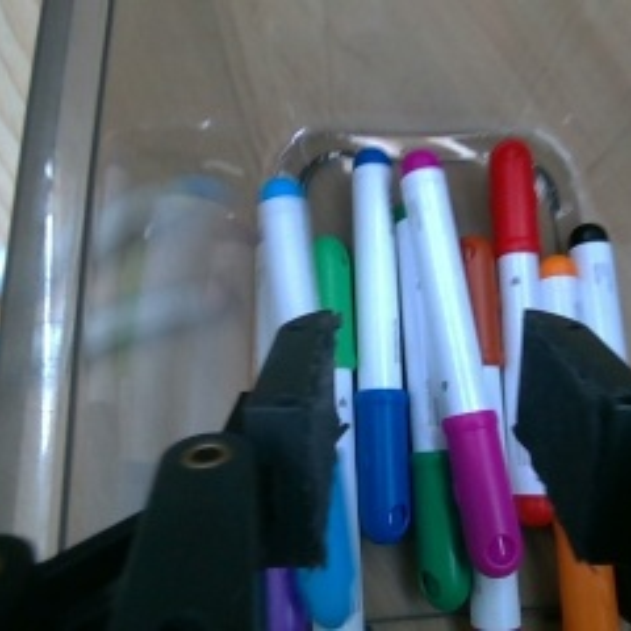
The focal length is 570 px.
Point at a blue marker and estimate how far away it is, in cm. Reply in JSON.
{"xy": [382, 398], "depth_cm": 17.9}
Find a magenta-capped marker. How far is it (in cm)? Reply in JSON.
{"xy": [485, 492], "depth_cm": 16.7}
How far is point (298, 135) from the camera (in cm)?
22.3
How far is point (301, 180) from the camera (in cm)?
21.7
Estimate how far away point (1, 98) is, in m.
0.217
